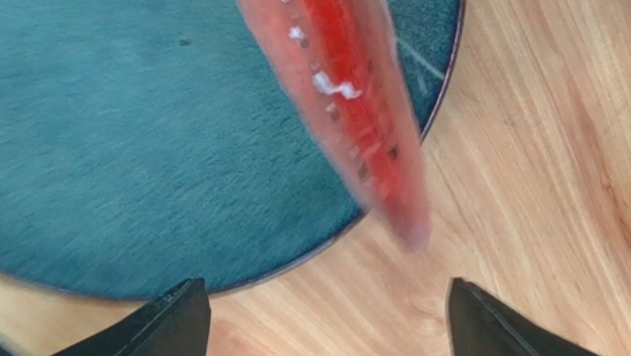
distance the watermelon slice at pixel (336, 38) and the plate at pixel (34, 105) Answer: 111 mm
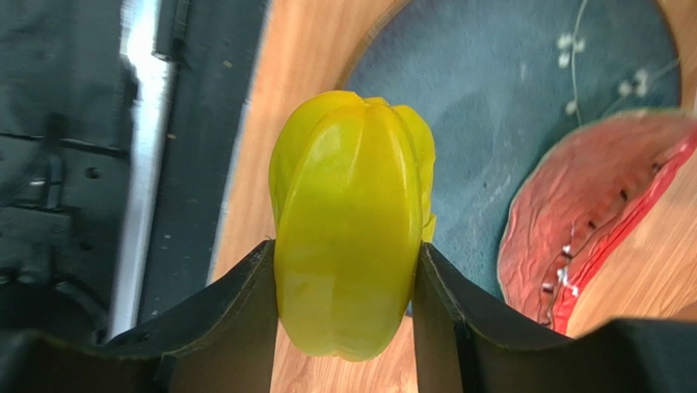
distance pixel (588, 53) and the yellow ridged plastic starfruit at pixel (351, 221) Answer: 190 mm
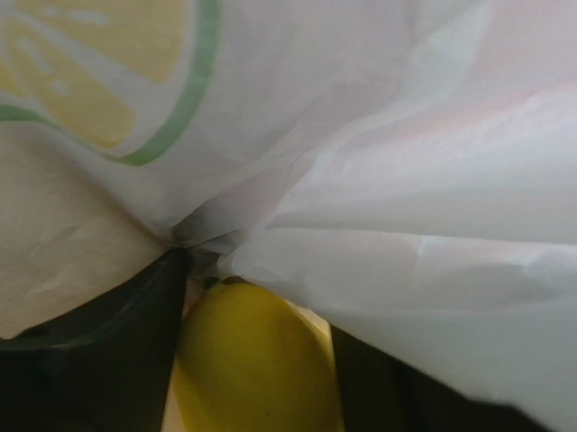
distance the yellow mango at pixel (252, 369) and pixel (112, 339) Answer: 41 mm
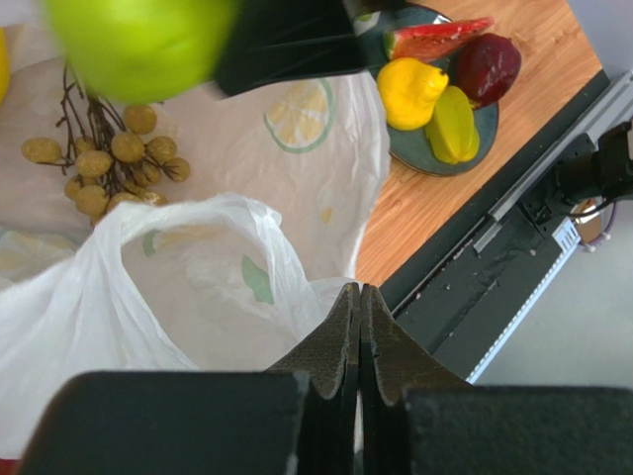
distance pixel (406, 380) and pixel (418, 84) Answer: 399 mm
